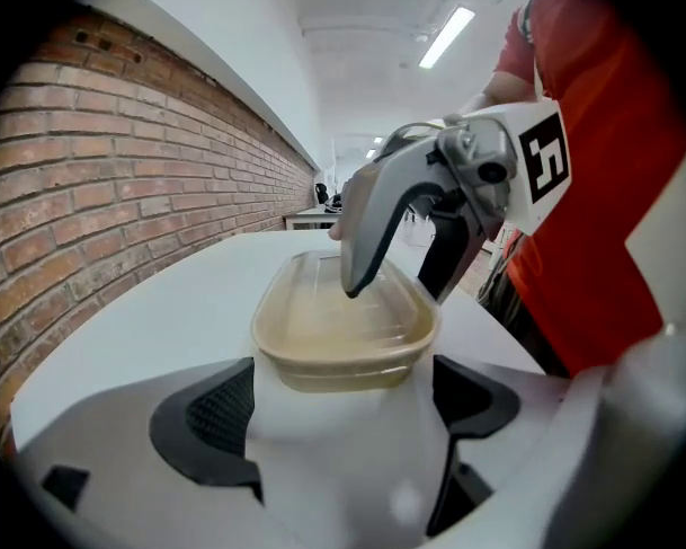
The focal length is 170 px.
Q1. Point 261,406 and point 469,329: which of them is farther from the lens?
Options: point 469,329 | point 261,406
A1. point 469,329

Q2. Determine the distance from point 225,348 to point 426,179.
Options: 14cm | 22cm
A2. 22cm

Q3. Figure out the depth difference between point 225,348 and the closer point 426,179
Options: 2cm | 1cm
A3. 2cm

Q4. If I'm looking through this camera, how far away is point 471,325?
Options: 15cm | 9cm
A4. 15cm

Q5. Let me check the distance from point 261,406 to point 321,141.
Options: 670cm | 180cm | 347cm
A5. 347cm

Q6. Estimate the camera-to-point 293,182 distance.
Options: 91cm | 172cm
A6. 172cm

